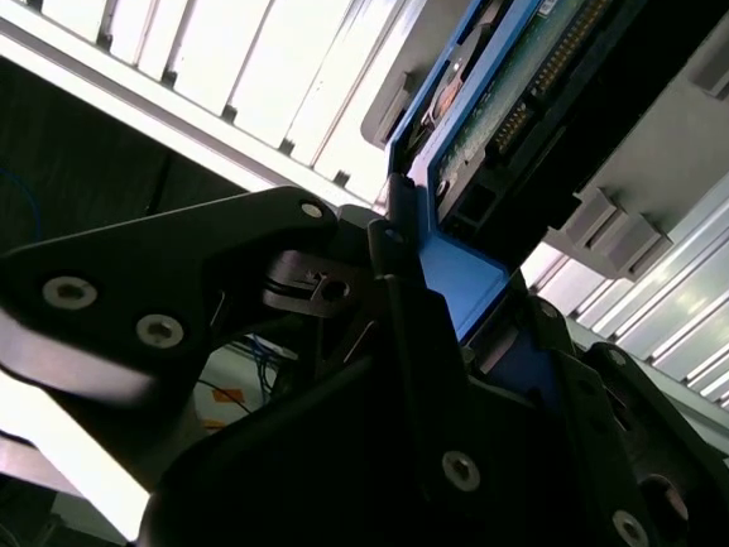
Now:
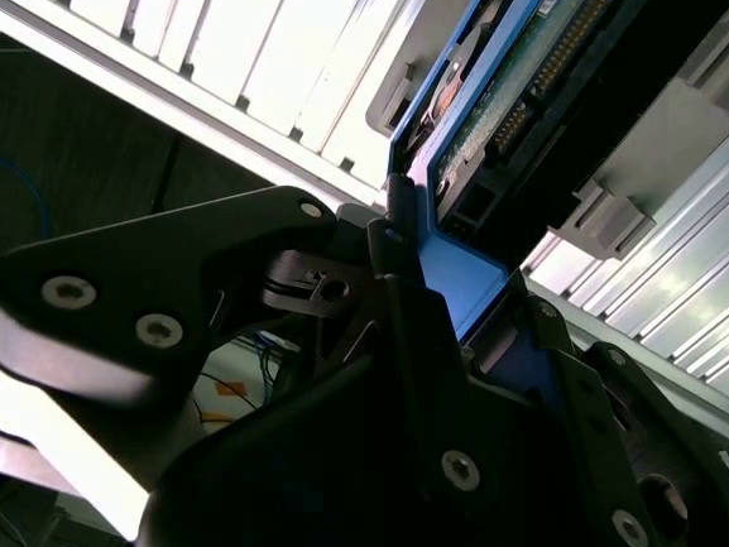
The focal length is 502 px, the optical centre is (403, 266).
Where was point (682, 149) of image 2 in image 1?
[701, 163]
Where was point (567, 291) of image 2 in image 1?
[576, 311]
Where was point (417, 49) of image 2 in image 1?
[415, 57]
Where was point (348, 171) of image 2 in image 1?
[342, 186]
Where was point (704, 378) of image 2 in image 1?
[719, 401]
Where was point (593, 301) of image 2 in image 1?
[602, 322]
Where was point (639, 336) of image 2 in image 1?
[651, 358]
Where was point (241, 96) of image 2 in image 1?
[228, 106]
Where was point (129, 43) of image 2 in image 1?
[106, 50]
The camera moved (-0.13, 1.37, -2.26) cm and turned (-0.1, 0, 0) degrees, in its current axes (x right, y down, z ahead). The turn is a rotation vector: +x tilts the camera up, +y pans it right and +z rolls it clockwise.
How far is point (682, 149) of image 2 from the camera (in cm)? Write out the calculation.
Match in image 1: (701, 163)
Lens distortion: small
With the camera's turn undone = (701, 163) rotated by (0.1, 0, 0) degrees = (701, 162)
Shift in x = 701 - 682 = 19 px
Pixels from centre = 701 - 403 = 298 px
Depth = (focal length * move right - pixels from centre * move ahead) / shift = (502 * (-0.13) - 298 * (-2.26)) / 19 = (-65.26 - (-673.48)) / 19 = 608.22 / 19 = 32.0 cm
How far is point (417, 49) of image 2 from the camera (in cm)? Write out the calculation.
Match in image 1: (415, 57)
Lens distortion: small
With the camera's turn undone = (415, 57) rotated by (0.1, 0, 0) degrees = (415, 56)
Shift in y = 56 - 49 = 7 px, too small to triangulate
Depth ~ 30.3 cm
